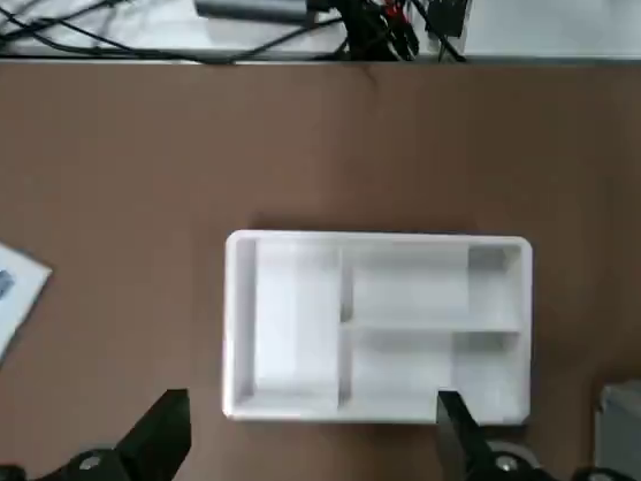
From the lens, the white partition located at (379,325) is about 37.2 centimeters away.
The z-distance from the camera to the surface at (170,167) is 38.8 centimeters.
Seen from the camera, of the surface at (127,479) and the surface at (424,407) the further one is the surface at (424,407).
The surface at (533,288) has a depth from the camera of 36.9 centimeters.
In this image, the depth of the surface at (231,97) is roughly 39.0 centimeters.
